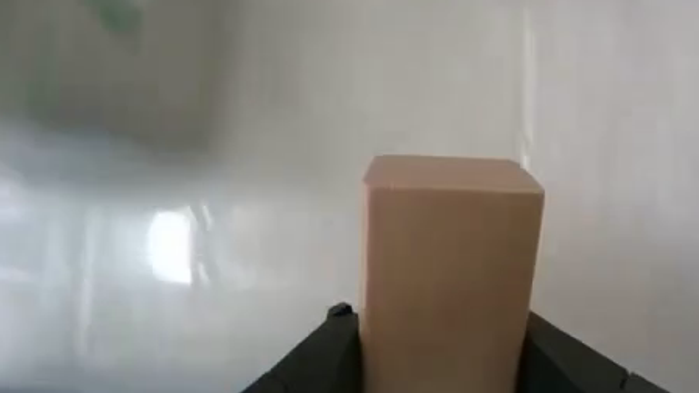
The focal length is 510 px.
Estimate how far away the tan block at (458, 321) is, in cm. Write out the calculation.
Physical span ≈ 2.8 cm
Endpoints: (362, 317), (525, 324)
Span in the image = sqrt((525 - 362)^2 + (324 - 317)^2) = 163 px
Distance = focal length * physical span / span in the image = 510 * 2.8 / 163 = 8.8 cm
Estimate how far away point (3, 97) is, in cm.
31.6
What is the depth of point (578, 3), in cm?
18.4
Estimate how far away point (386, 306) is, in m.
0.087
